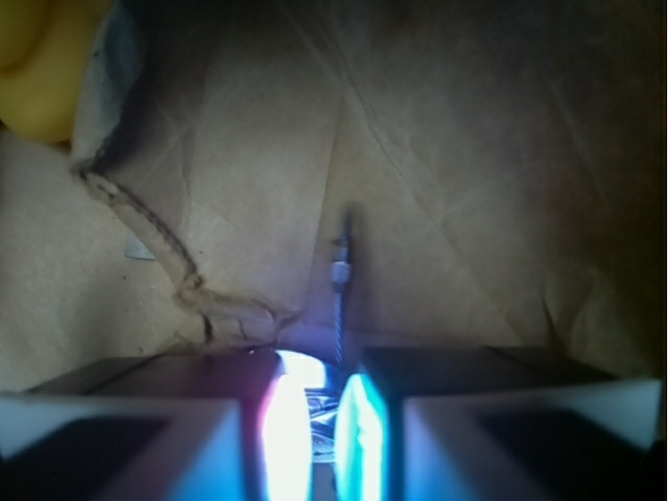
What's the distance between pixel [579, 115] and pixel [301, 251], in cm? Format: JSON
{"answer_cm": 6}
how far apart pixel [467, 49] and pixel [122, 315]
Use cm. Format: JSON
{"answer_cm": 9}
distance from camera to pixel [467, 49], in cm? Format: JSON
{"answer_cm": 7}
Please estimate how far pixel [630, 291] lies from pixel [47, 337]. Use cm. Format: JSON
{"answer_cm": 12}
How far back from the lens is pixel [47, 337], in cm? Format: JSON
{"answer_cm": 6}
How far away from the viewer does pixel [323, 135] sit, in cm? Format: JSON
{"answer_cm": 8}
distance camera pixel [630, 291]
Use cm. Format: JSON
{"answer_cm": 7}
